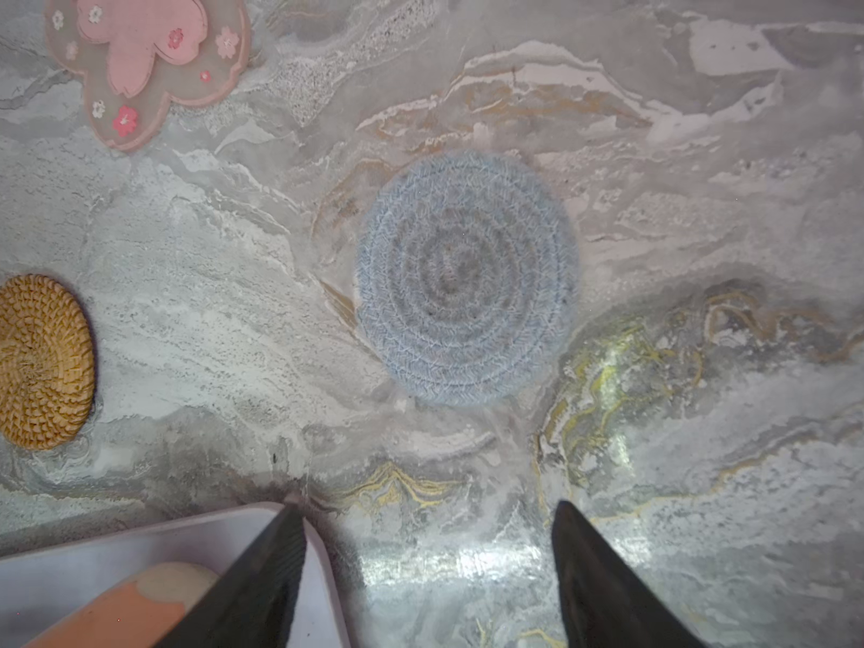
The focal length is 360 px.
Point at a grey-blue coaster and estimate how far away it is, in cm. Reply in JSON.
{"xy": [467, 250], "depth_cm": 16.8}
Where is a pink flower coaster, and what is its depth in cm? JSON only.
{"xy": [154, 52], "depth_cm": 21.2}
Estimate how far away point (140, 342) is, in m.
0.222
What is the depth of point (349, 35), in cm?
18.3
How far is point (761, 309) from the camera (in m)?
0.142
